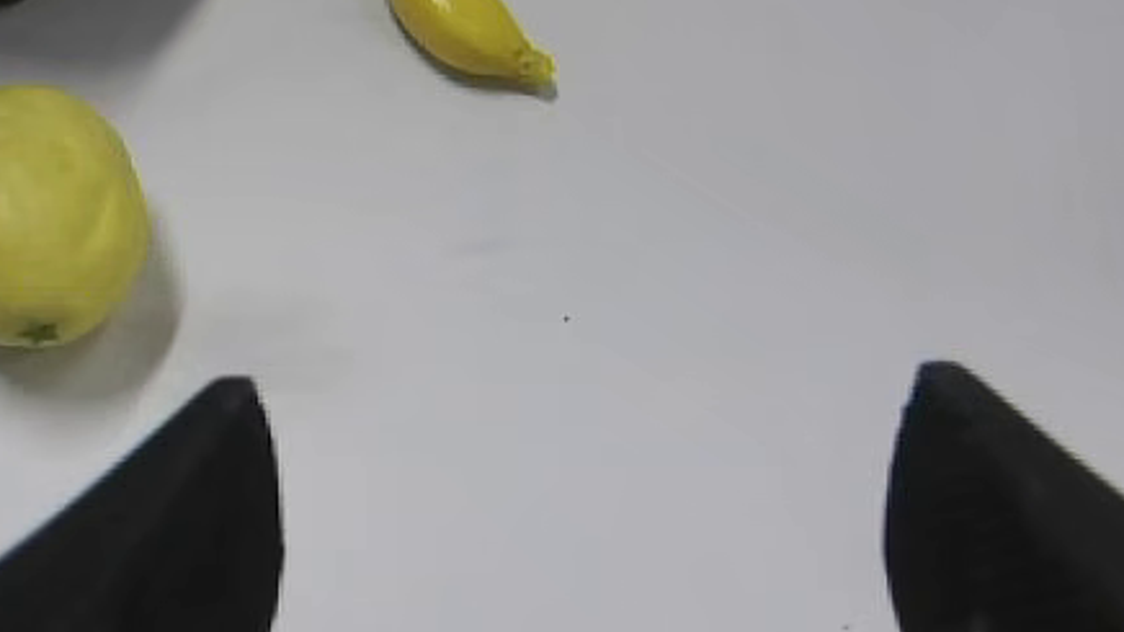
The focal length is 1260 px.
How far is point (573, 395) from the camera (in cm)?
39.4
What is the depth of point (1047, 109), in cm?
49.4
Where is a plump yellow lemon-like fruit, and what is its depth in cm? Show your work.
Position in the image: (27, 212)
Edge pixels: (28, 86), (28, 349)
Apparent size = 349 - 86 = 263 px
Physical size ≈ 8.0 cm
Distance from the camera = focal length * physical size / apparent size = 1260 * 8.0 / 263 = 38.3 cm
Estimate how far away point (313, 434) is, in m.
0.379
